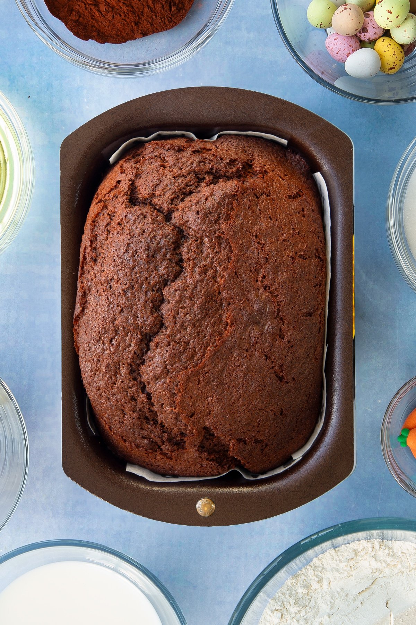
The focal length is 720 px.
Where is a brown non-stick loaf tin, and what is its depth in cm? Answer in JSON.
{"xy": [338, 362], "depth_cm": 43.7}
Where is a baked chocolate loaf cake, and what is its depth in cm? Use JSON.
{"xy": [203, 305], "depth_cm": 41.8}
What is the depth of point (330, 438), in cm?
43.7
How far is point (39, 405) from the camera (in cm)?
52.5
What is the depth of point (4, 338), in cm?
52.4
